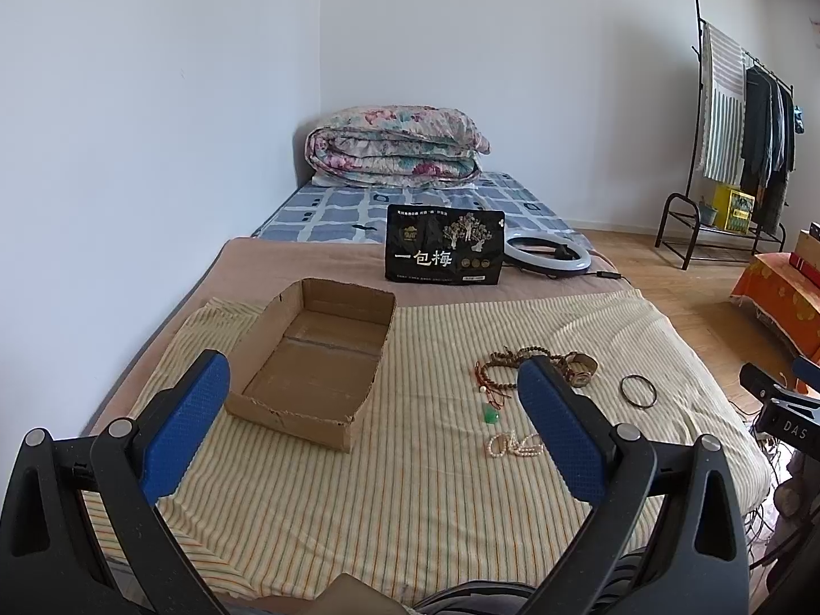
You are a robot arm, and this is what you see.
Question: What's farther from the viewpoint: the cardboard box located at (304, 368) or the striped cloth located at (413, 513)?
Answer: cardboard box

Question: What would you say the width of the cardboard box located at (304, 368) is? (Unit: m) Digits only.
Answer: 0.183

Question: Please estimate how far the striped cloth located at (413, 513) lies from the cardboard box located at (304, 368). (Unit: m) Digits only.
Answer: 0.251

